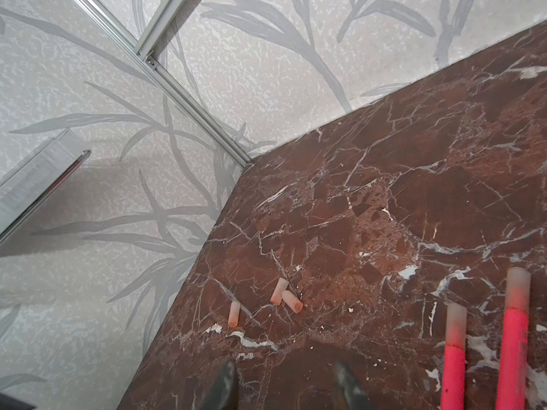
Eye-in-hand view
- point x=401, y=126 z distance from camera: 18.9 inches.
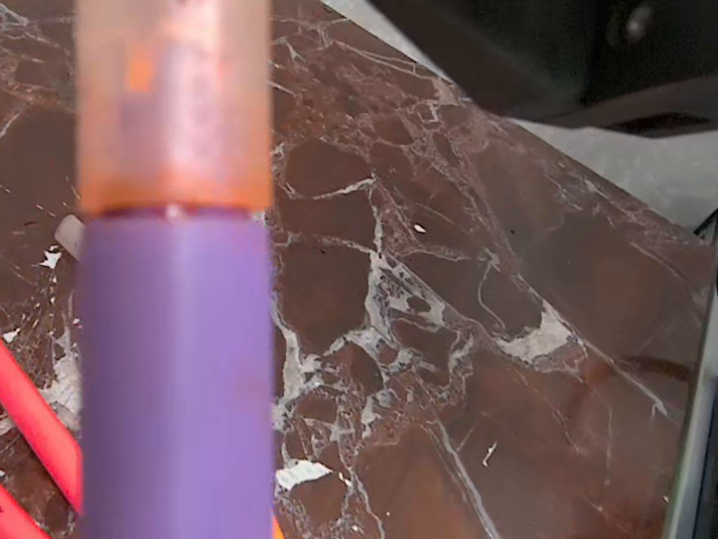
- point x=565, y=473 z distance from camera: 15.2 inches.
